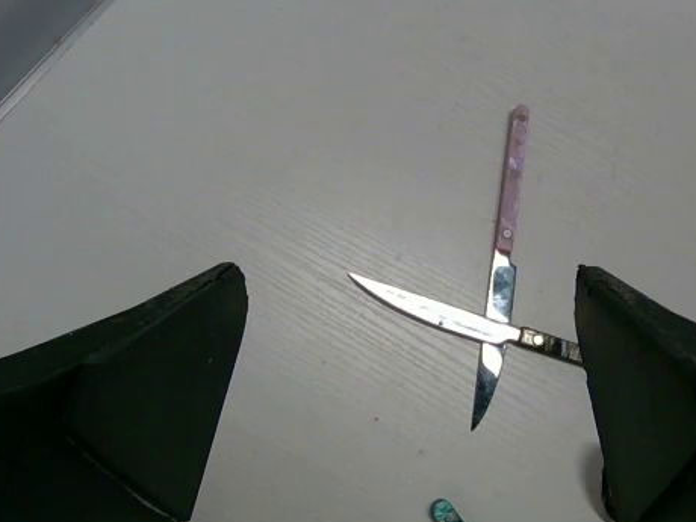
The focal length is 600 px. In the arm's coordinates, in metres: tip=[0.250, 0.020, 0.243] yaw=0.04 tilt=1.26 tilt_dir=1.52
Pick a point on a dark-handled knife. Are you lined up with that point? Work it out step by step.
Dark-handled knife: pixel (427, 310)
Spot straight below the gripper: (311, 368)
Offset right in the image ≈ 0.072 m
Offset up in the image ≈ 0.039 m
Image right, in the arm's axes = (cos(yaw), sin(yaw)) = (cos(0.04), sin(0.04)) = (0.999, 0.040)
Image up, in the arm's axes = (-sin(yaw), cos(yaw)) = (-0.040, 0.999)
Move = offset right · image right + offset up · image up = 0.072 · (0.999, 0.040) + 0.039 · (-0.040, 0.999) = (0.070, 0.042) m
Target = tip + move = (0.250, 0.020) + (0.070, 0.042) = (0.320, 0.062) m
Length of the move = √(0.070² + 0.042²) = 0.082 m
Lined up (within 0.02 m)? 0.082 ≥ 0.02, so no
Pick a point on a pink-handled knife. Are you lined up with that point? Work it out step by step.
Pink-handled knife: pixel (509, 208)
Spot straight below the gripper: (311, 368)
Offset right in the image ≈ 0.130 m
Offset up in the image ≈ 0.116 m
Image right, in the arm's axes = (cos(yaw), sin(yaw)) = (cos(0.04), sin(0.04)) = (0.999, 0.040)
Image up, in the arm's axes = (-sin(yaw), cos(yaw)) = (-0.040, 0.999)
Move = offset right · image right + offset up · image up = 0.130 · (0.999, 0.040) + 0.116 · (-0.040, 0.999) = (0.125, 0.121) m
Target = tip + move = (0.250, 0.020) + (0.125, 0.121) = (0.375, 0.141) m
Length of the move = √(0.125² + 0.121²) = 0.174 m
Lined up (within 0.02 m)? 0.174 ≥ 0.02, so no
